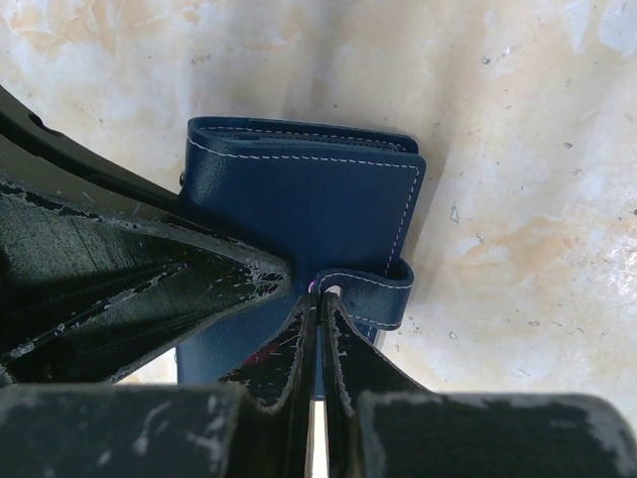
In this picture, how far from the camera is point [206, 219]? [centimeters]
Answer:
12.8 cm
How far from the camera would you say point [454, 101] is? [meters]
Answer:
0.140 m
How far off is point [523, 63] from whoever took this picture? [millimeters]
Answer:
129 mm
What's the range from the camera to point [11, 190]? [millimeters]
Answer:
89 mm
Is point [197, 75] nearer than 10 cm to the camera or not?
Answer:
no
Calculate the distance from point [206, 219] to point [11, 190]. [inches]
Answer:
1.9 in
